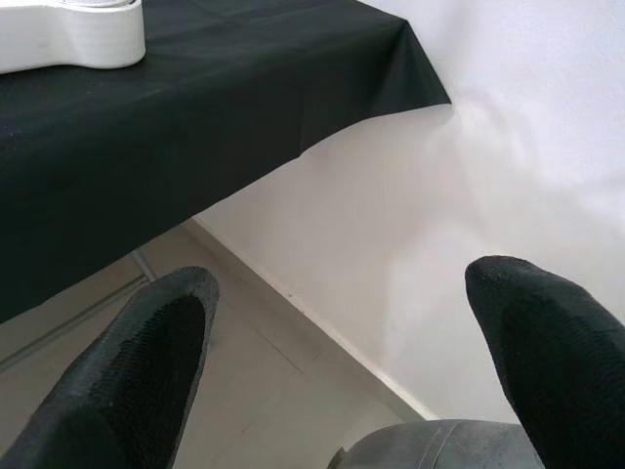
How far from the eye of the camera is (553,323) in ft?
0.231

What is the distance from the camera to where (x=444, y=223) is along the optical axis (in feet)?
1.913

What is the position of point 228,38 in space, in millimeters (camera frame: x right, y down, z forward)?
(-79, -183, 352)

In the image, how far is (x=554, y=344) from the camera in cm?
6.9

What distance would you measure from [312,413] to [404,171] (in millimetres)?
540

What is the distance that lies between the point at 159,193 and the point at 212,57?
0.396 feet

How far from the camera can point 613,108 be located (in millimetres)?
384

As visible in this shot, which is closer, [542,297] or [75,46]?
[542,297]

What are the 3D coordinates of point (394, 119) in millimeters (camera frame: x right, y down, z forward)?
(112, -172, 558)

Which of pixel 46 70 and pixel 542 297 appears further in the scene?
pixel 46 70

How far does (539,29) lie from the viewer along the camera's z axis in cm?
39.3

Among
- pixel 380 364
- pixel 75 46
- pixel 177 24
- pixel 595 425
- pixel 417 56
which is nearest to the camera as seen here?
pixel 595 425

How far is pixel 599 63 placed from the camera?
14.76 inches

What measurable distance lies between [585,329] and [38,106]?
29.6 cm

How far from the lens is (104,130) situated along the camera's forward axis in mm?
252

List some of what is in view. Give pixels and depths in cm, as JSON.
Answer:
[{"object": "white wall", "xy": [508, 147], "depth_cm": 47.2}]

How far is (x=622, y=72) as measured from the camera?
36.7 centimetres

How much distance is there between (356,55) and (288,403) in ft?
2.259
